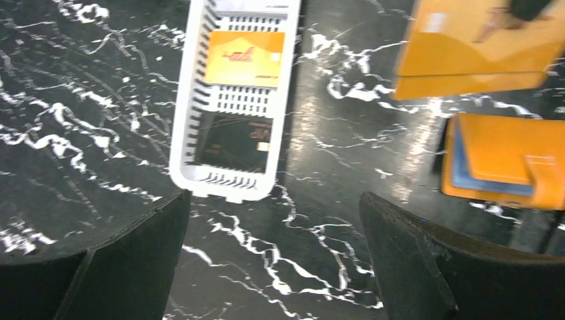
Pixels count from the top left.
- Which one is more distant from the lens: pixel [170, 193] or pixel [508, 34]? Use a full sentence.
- Of pixel [170, 193] and pixel [508, 34], the one with the larger depth is pixel [170, 193].
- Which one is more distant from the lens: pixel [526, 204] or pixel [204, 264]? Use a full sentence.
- Of pixel [526, 204] and pixel [204, 264], the one with the larger depth is pixel [204, 264].
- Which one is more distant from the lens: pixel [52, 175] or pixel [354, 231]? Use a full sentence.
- Of pixel [52, 175] and pixel [354, 231], the one with the larger depth is pixel [52, 175].
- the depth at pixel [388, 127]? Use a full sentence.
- Looking through the camera, pixel [388, 127] is about 292 mm away.
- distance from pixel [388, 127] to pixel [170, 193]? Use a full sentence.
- A straight line from pixel [388, 127] to pixel [170, 193] would be 249 mm long.
